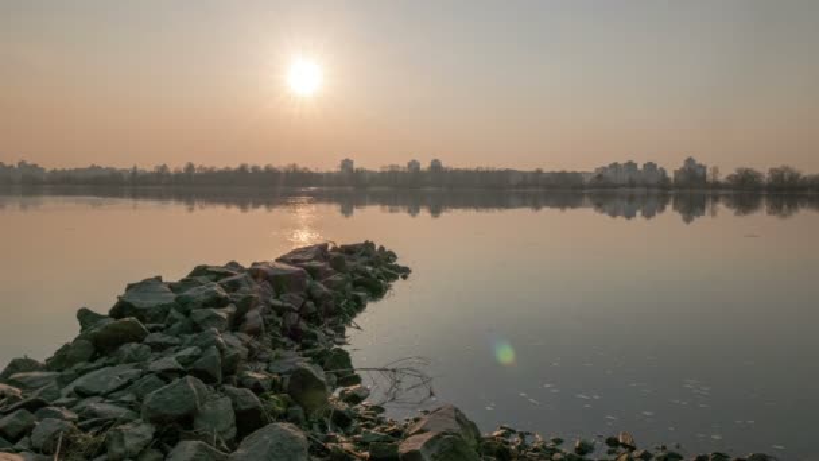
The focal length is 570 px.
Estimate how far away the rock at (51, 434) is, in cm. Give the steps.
Opposite edges: (65, 420), (39, 451)
Actual span: about 32.7 cm
Apparent span = sqrt((65 - 39)^2 + (451 - 420)^2) = 40 px
Distance from the camera = focal length * actual span / apparent span = 570 * 32.7 / 40 = 466.0 cm
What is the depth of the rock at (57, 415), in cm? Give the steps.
Opposite edges: (35, 413), (78, 417)
Actual span: about 37.3 cm
Apparent span = sqrt((78 - 35)^2 + (417 - 413)^2) = 43 px
Distance from the camera = focal length * actual span / apparent span = 570 * 37.3 / 43 = 494.4 cm
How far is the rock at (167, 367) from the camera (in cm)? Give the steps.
Opposite edges: (147, 368), (184, 368)
Actual span: about 37.6 cm
Apparent span = 184 - 147 = 37 px
Distance from the camera = focal length * actual span / apparent span = 570 * 37.6 / 37 = 579.2 cm
